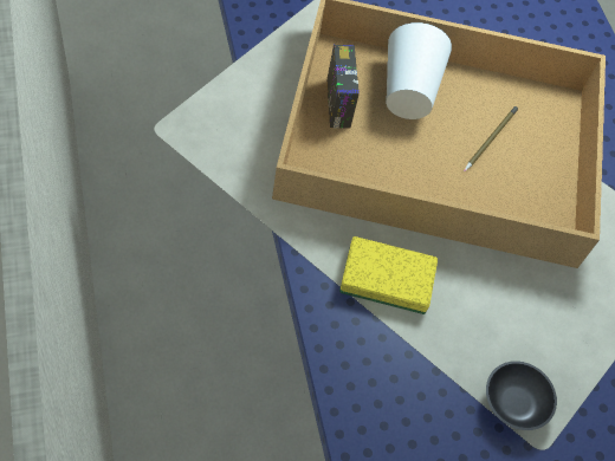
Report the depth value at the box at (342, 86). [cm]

119 cm

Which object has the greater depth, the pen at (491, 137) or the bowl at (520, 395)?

The pen

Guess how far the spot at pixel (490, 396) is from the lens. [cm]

107 cm

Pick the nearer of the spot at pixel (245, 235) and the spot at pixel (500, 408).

The spot at pixel (500, 408)

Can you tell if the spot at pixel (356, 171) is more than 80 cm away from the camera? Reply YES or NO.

YES

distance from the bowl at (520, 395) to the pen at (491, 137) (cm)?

36 cm

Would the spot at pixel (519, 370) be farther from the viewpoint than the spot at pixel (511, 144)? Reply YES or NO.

NO

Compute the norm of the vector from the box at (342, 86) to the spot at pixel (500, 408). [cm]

44 cm

